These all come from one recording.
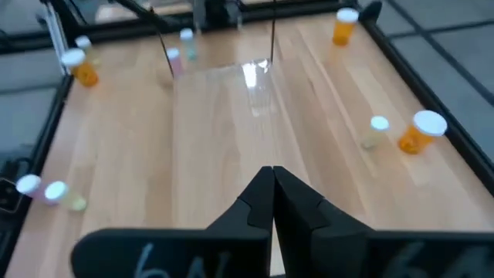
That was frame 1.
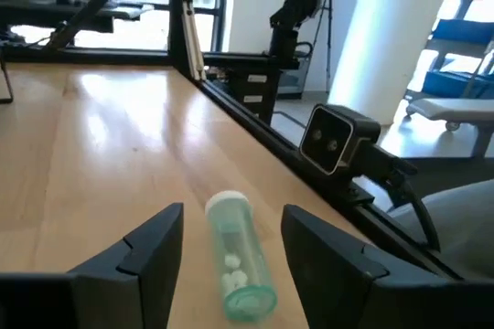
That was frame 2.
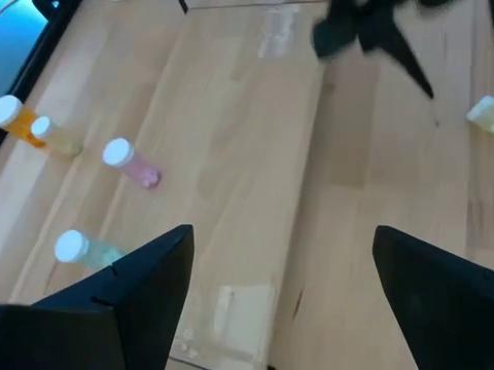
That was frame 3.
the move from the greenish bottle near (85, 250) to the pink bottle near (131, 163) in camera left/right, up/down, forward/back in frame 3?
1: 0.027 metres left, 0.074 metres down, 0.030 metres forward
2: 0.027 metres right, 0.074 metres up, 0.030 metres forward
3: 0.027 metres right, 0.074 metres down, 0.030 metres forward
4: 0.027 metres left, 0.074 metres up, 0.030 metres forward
2

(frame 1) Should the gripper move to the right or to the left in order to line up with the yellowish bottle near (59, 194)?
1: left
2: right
1

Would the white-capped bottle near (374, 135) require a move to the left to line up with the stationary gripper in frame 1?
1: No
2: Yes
2

